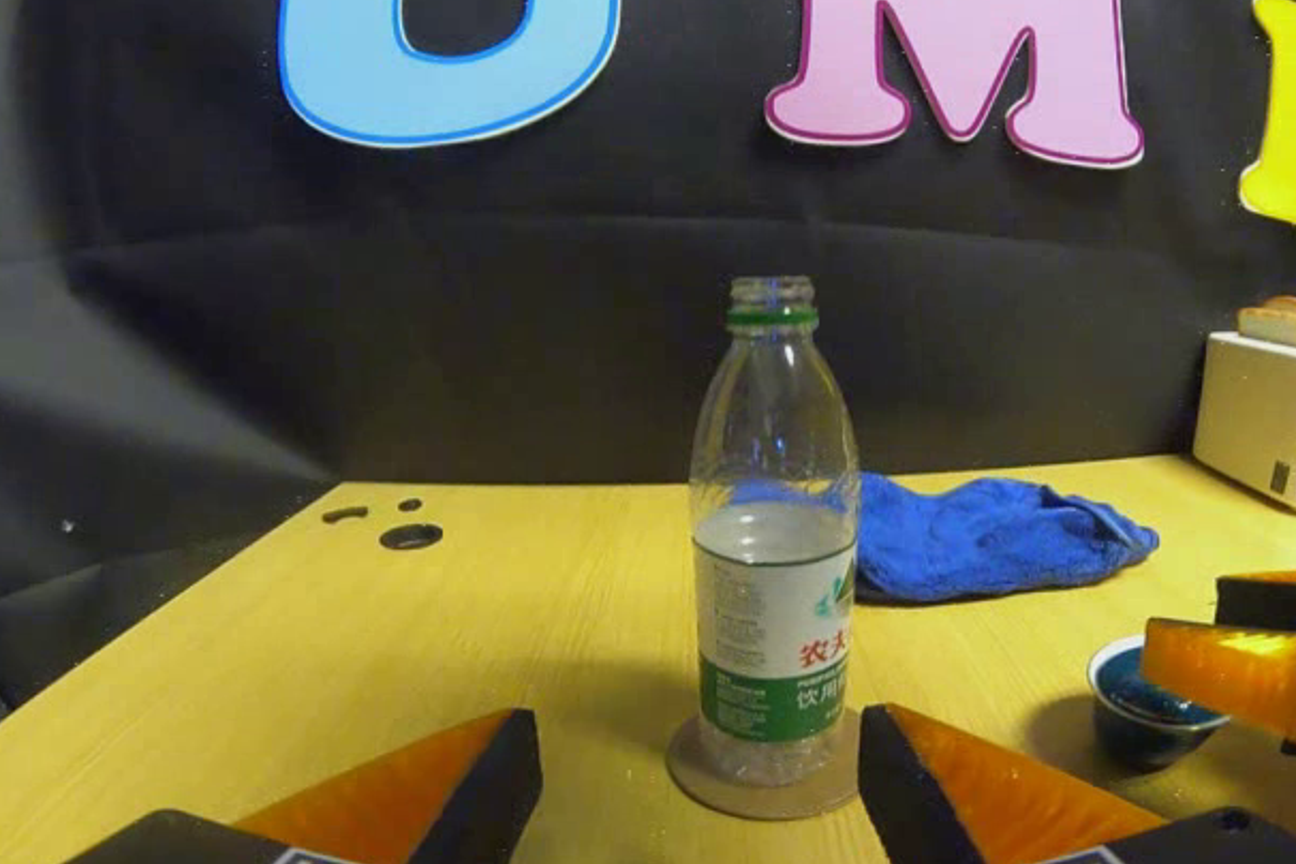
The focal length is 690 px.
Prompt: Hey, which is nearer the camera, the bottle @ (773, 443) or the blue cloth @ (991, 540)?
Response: bottle

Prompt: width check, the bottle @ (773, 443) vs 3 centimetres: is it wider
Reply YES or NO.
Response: YES

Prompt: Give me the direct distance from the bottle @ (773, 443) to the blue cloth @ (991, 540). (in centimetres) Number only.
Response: 29.7

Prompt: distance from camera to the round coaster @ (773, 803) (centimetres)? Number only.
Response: 23.2

